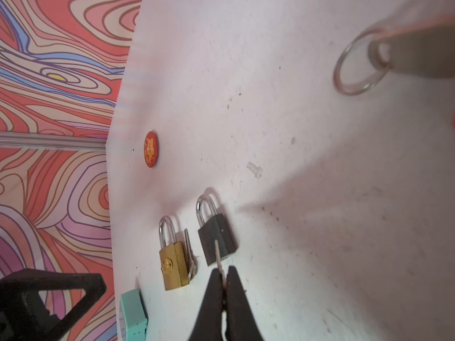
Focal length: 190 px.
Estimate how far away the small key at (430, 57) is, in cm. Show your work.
Real span ≈ 1.8 cm
Edges: (422, 23), (435, 77)
Span in pixels = √((435 − 422)² + (77 − 23)²) = 56 px
Distance = focal length × real span ÷ span in pixels = 190 × 1.8 ÷ 56 = 6.1 cm
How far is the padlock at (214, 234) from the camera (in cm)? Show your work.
Real span ≈ 5.1 cm
Edges: (200, 196), (223, 258)
Span in pixels = √((223 − 200)² + (258 − 196)²) = 66 px
Distance = focal length × real span ÷ span in pixels = 190 × 5.1 ÷ 66 = 14.7 cm
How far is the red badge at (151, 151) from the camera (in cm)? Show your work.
Real span ≈ 4.9 cm
Edges: (151, 131), (151, 167)
Span in pixels = 167 − 131 = 36 px
Distance = focal length × real span ÷ span in pixels = 190 × 4.9 ÷ 36 = 25.9 cm
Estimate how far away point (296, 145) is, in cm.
10.5
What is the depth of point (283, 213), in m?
0.111
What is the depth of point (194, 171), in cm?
19.3
